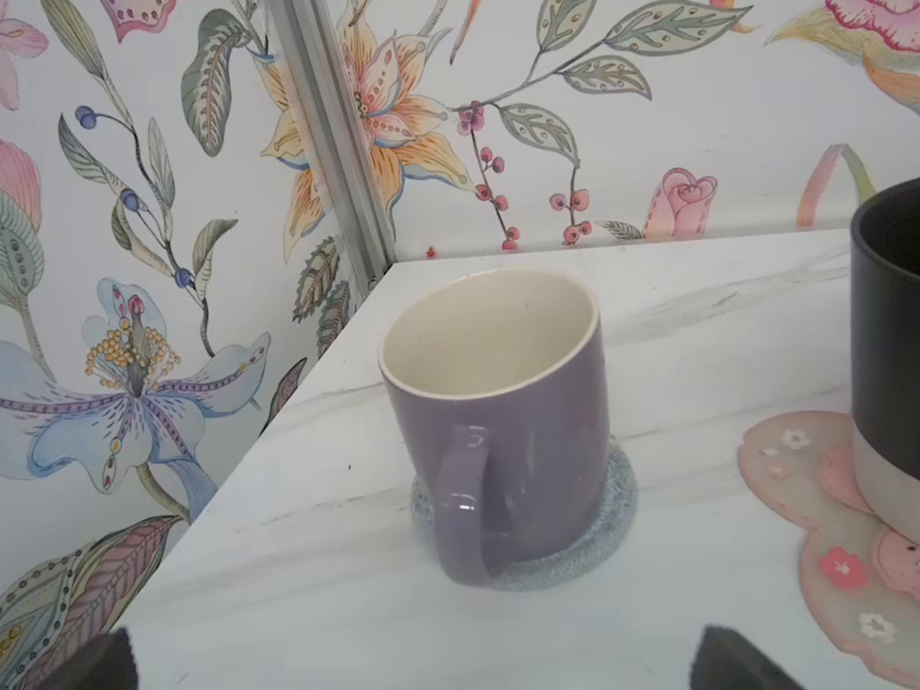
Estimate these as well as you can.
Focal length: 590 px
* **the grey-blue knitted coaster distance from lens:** 0.239 m
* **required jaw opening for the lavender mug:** 0.074 m
